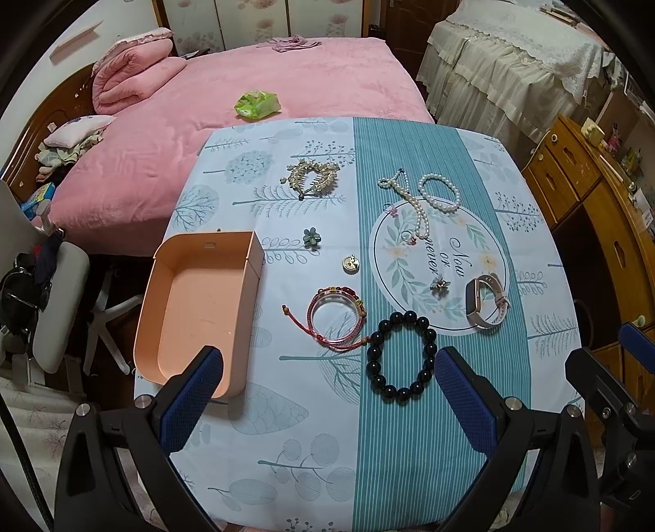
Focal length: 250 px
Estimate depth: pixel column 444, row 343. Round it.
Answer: Around 10 in.
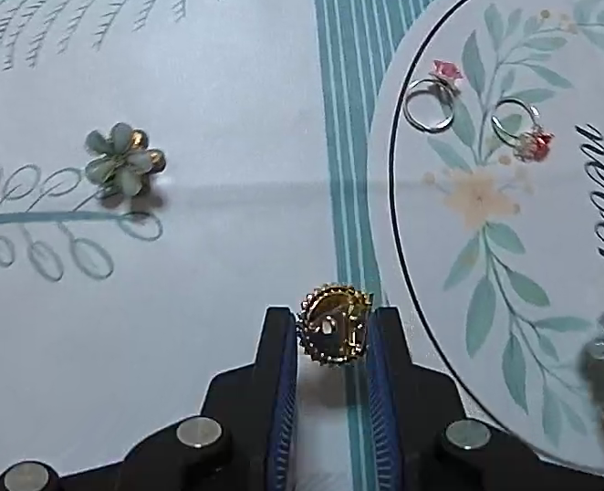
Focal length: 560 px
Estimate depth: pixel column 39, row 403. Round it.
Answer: Around 6 in.
